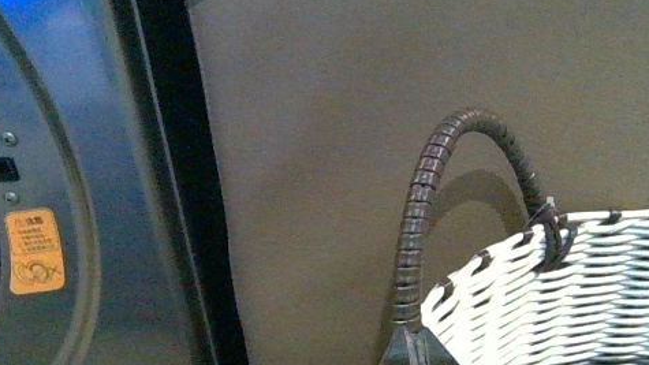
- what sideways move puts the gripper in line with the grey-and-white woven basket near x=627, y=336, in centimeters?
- 16.9 cm to the right.
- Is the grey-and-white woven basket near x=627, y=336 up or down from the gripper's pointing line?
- Down.
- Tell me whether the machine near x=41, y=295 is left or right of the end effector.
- Left.
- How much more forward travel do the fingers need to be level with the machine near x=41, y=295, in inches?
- About 7.5 in.
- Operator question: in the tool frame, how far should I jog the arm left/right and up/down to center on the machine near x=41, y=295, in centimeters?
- 20.3 cm to the left and 14.0 cm down.
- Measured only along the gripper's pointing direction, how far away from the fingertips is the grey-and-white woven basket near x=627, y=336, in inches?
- About 7.5 in.
